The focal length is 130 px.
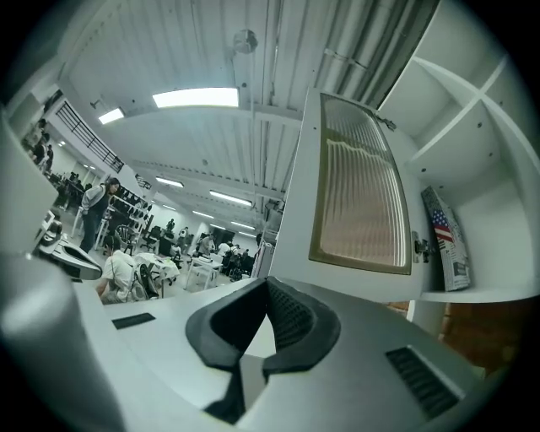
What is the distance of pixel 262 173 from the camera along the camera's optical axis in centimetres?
261.4

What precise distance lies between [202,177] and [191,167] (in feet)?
1.383

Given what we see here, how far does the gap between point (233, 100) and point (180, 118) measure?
1.416 m

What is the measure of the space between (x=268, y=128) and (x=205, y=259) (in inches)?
123.35

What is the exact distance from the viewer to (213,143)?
211.6cm

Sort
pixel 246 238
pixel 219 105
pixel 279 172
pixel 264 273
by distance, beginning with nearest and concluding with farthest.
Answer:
pixel 219 105
pixel 264 273
pixel 279 172
pixel 246 238

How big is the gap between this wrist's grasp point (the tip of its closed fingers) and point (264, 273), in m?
2.156

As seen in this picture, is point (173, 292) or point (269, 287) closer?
point (269, 287)

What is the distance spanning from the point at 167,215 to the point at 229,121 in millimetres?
4355

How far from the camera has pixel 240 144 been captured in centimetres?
202.6

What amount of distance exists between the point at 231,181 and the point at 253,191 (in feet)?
2.102

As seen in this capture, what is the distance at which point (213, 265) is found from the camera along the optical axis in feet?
9.537

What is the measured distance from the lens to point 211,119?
1619 mm

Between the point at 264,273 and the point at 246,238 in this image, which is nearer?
the point at 264,273

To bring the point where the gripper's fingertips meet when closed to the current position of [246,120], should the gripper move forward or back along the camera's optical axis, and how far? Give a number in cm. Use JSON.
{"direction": "forward", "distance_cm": 145.1}

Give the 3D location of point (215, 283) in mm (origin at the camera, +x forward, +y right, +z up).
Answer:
(3466, -1610, -2155)

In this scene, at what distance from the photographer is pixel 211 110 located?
128.1 cm

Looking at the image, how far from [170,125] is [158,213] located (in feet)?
11.964

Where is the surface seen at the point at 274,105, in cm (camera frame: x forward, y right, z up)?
(126.7, 7.6, 129.0)

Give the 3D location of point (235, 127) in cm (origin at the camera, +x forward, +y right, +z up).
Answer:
(171.0, -49.3, 129.2)

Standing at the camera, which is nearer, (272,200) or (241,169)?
(241,169)

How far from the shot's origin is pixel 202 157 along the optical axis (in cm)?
255.5

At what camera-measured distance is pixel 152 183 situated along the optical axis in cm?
356.6

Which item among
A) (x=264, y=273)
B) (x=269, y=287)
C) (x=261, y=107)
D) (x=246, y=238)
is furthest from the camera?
(x=246, y=238)

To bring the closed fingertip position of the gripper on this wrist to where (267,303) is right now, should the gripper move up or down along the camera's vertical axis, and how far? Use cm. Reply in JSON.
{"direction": "down", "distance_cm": 2.6}

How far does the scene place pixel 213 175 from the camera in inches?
124.65

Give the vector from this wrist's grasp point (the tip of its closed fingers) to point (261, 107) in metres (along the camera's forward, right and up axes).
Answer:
(1.141, -0.076, 1.281)
